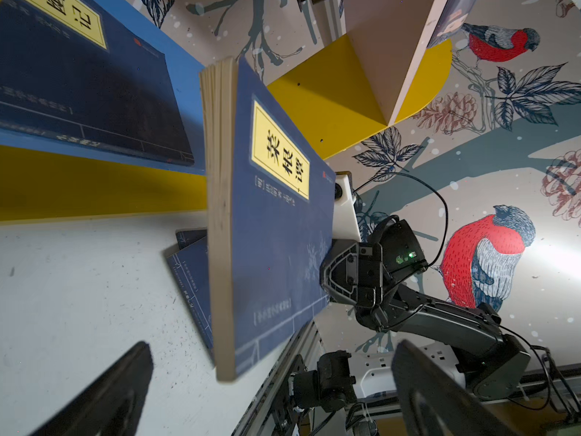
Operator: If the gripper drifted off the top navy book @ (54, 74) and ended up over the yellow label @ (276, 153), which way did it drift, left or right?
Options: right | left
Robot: right
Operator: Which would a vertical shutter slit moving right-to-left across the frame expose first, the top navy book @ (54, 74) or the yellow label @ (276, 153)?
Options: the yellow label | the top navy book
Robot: the yellow label
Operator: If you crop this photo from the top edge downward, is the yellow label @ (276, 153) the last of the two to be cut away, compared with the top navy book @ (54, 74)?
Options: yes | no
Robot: yes
